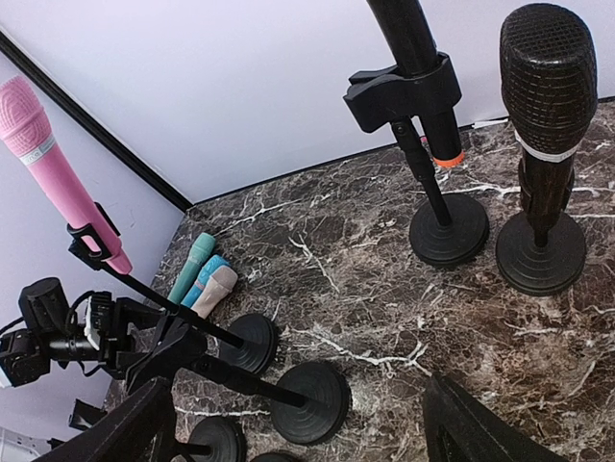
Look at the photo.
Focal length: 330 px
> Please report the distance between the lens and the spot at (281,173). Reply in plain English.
Looks like 763 millimetres.
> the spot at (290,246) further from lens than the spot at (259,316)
Yes.
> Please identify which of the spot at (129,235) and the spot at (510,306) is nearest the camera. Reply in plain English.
Looks like the spot at (510,306).
